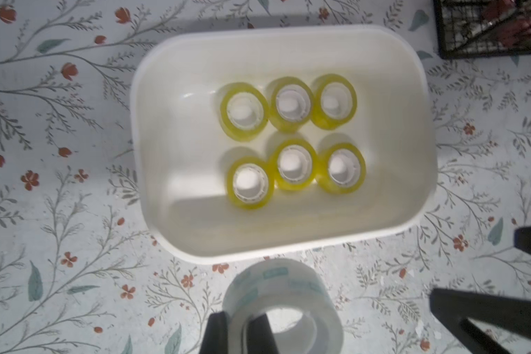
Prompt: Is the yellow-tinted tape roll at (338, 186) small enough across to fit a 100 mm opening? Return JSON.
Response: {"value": true}

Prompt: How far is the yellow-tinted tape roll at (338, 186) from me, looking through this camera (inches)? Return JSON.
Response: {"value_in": 9.4}

